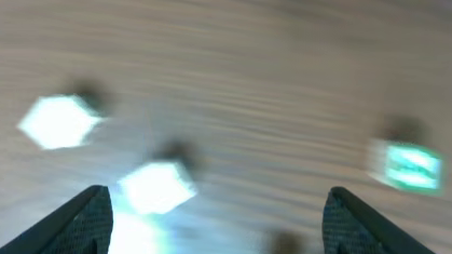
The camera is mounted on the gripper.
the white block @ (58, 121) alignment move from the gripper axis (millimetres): left: 120, down: 75
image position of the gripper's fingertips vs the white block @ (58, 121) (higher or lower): lower
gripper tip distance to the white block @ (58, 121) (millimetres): 211
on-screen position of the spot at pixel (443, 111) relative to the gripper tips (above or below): above
